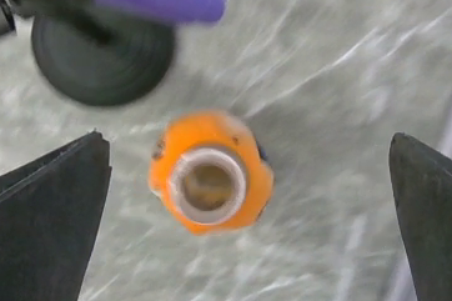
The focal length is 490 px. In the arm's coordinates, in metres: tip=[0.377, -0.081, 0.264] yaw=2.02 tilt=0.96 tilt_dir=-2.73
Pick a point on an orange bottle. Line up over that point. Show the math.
Orange bottle: pixel (210, 176)
Going straight down, the gripper lands at: (245, 138)
Gap right in the image ≈ -0.014 m
Gap up in the image ≈ -0.015 m
Image right, in the arm's axes = (cos(yaw), sin(yaw)) = (cos(2.02), sin(2.02)) = (-0.434, 0.901)
Image up, in the arm's axes = (-sin(yaw), cos(yaw)) = (-0.901, -0.434)
Move = gap right × image right + gap up × image up = -0.014 × (-0.434, 0.901) + (-0.015) × (-0.901, -0.434) = (0.020, -0.006) m
Goal = tip + move = (0.377, -0.081) + (0.020, -0.006) = (0.397, -0.087) m
Distance to move = √(0.020² + (-0.006)²) = 0.021 m
Lined up before the move (within 0.02 m)? 0.021 ≥ 0.02, so no
